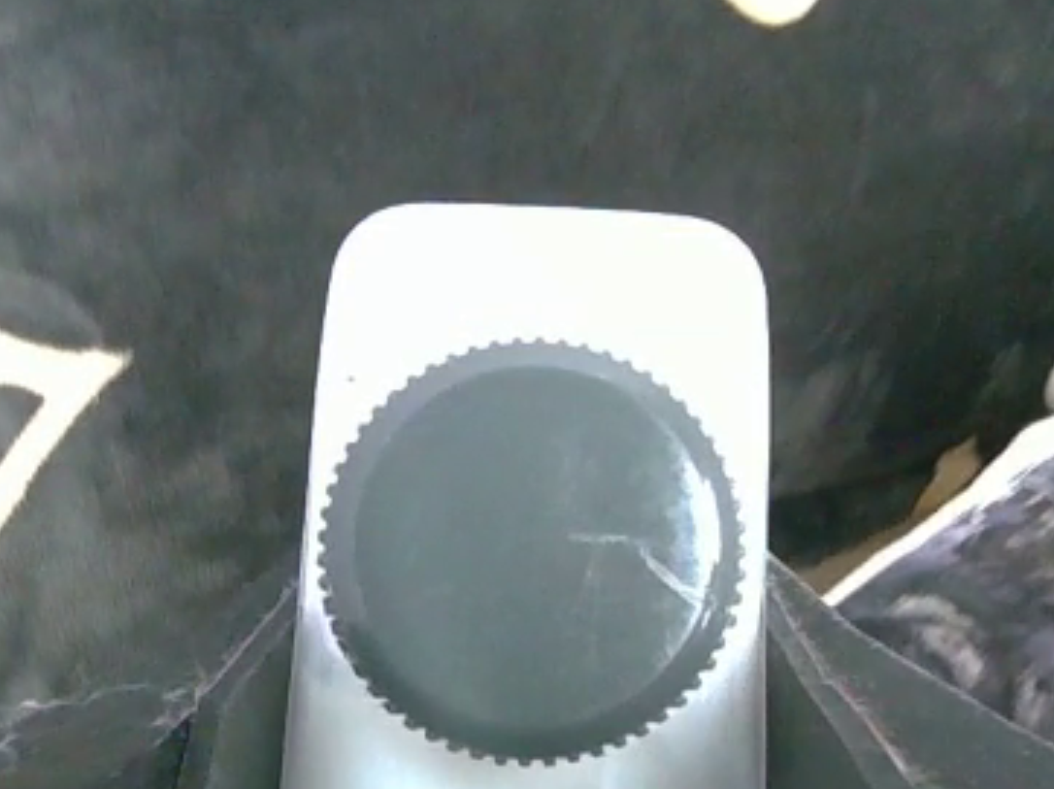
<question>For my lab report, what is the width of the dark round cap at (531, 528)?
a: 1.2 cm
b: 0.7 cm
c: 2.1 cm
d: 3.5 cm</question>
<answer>d</answer>
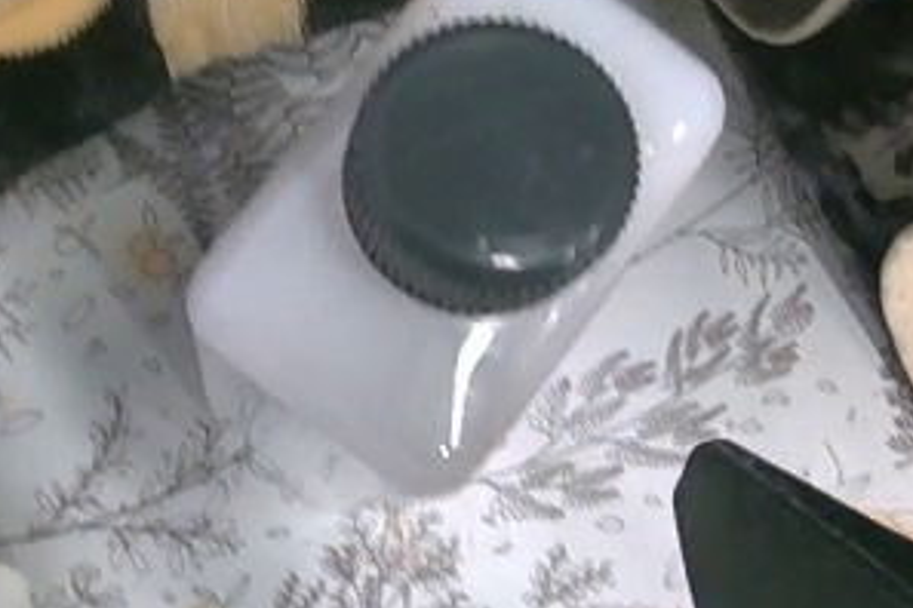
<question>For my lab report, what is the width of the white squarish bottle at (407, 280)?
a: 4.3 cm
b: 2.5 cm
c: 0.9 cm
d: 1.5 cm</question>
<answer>a</answer>
